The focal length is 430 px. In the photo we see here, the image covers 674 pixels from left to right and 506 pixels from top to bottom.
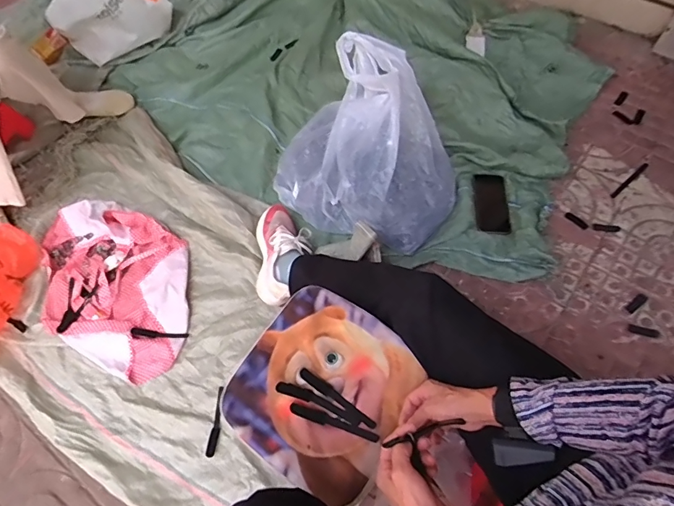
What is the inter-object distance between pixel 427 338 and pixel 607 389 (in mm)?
248

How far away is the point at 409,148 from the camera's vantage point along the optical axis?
99.8 cm

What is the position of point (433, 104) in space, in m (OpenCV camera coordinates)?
(0.275, -0.422, 1.214)

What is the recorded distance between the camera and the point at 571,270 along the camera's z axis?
100.9cm

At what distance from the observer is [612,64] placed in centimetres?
132.7

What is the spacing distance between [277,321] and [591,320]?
0.70 meters

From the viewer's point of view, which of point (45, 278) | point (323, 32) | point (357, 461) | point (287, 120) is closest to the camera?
point (357, 461)

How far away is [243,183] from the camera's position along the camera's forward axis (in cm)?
114.8

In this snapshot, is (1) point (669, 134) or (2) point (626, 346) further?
(1) point (669, 134)

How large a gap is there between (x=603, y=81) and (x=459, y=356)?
1.12 metres

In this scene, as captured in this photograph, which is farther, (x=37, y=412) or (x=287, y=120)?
(x=287, y=120)

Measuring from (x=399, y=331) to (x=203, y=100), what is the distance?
1.01 metres

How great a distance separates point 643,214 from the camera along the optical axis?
1.09 m

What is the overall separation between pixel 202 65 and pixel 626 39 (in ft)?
4.51

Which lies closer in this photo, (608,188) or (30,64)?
(30,64)

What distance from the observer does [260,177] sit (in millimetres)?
1147

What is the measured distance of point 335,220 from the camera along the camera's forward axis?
40.21 inches

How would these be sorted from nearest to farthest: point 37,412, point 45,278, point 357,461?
point 357,461 < point 37,412 < point 45,278

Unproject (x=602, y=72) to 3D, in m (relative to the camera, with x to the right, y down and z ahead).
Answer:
(0.785, -0.535, 1.265)

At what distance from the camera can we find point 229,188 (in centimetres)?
110.4

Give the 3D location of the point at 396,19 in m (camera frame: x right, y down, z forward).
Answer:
(0.179, -0.709, 1.299)

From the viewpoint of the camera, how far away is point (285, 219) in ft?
3.29

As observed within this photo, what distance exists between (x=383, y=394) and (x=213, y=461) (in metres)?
0.43
